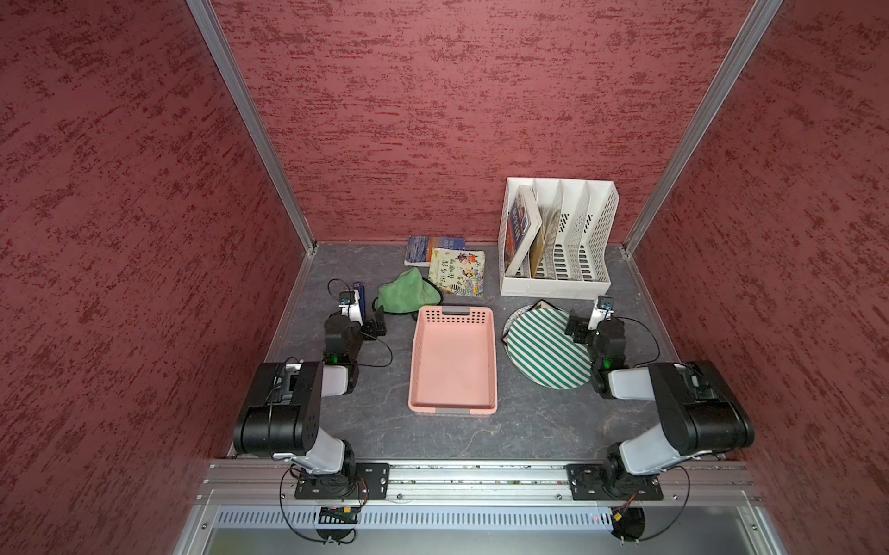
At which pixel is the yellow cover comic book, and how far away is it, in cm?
(544, 240), 92.2 cm
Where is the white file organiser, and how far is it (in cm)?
(556, 238), 105.2 cm
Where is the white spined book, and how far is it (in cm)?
(525, 223), 95.5 cm
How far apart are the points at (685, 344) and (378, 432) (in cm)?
89.8
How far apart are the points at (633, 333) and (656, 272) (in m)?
0.250
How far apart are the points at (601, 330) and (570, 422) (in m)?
0.274
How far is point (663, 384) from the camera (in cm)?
49.7
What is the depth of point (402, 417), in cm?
84.9
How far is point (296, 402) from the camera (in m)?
0.470
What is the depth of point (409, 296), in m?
1.039
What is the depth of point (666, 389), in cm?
49.2
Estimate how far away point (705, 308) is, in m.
0.902
